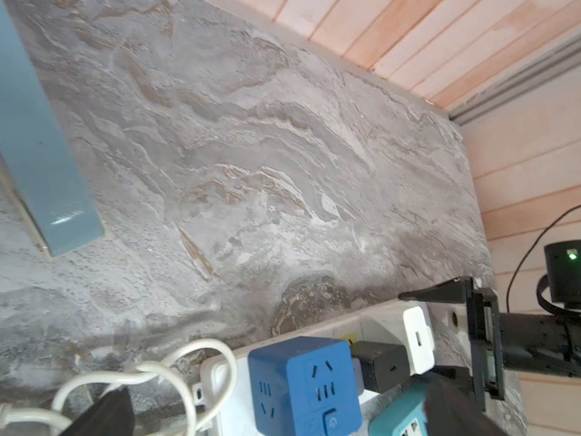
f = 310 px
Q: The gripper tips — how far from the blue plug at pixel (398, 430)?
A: Approximately 0.310 m
